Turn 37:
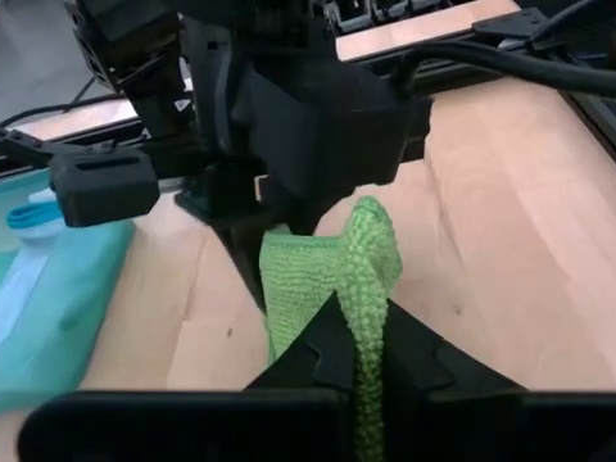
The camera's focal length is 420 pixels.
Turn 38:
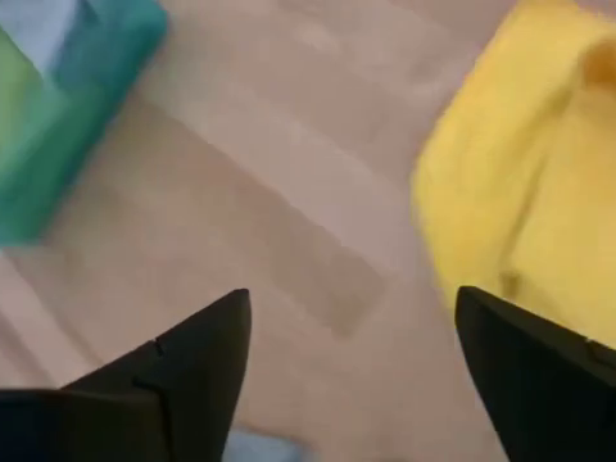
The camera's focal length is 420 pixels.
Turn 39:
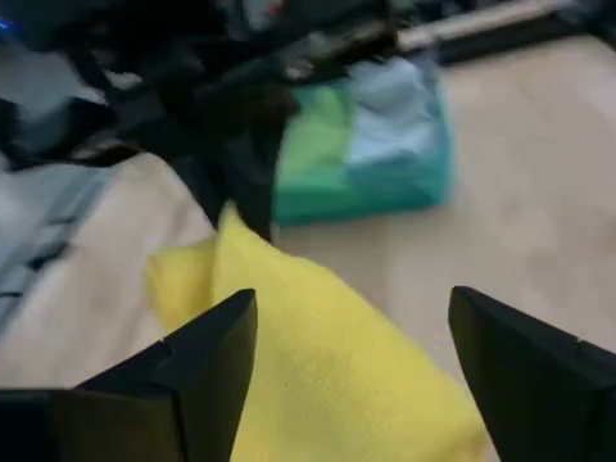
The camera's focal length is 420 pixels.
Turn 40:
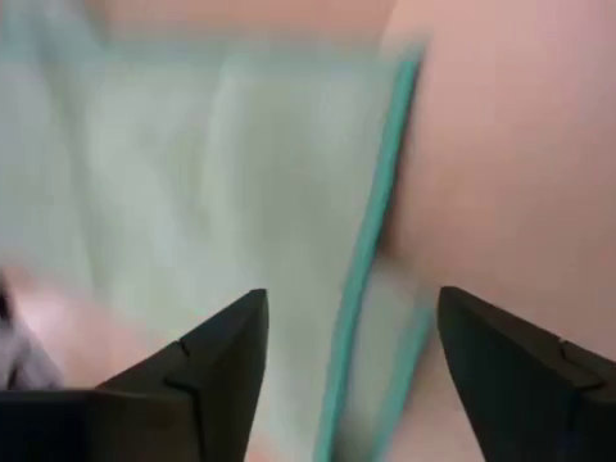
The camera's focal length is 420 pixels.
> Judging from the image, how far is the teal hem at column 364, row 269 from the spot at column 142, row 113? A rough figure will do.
around 155mm
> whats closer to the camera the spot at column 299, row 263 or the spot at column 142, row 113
the spot at column 299, row 263
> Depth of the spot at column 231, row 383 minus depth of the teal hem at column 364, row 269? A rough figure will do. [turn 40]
around -90mm
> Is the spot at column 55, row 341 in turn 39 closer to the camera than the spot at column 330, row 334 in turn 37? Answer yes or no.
no
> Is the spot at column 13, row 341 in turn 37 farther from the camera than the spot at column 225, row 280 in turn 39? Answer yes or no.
yes
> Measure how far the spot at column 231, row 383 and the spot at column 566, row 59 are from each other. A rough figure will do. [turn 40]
around 116mm
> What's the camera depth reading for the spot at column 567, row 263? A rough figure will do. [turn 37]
around 234mm
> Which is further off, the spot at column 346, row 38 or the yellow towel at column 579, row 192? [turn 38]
the spot at column 346, row 38
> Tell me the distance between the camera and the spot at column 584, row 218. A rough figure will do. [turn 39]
around 336mm
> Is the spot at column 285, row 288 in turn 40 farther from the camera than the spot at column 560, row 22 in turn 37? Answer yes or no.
no
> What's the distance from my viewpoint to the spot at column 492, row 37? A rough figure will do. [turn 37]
around 386mm
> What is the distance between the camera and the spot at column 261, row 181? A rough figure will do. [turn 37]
around 189mm
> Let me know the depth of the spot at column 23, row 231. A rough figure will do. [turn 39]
around 2498mm
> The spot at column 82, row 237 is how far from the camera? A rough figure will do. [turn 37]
around 304mm
